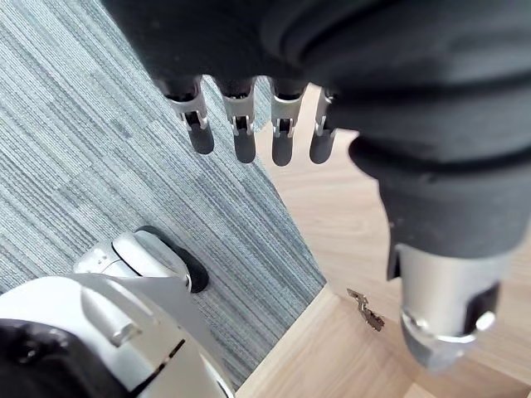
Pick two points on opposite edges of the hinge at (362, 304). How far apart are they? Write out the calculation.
Physical span ≈ 11.1 cm
Opposite edges: (349, 288), (381, 329)
Span in pixels = √((381 - 349)² + (329 - 288)²) = 52 px
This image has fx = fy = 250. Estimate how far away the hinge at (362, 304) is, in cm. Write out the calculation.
Distance = focal length × physical span / span in pixels = 250 × 11.1 / 52 = 53.4 cm
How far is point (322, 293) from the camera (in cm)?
67.3
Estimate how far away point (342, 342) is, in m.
0.621
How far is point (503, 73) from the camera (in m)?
0.037
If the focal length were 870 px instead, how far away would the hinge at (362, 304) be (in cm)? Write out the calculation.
Distance = focal length × physical span / span in pixels = 870 × 11.1 / 52 = 185.7 cm
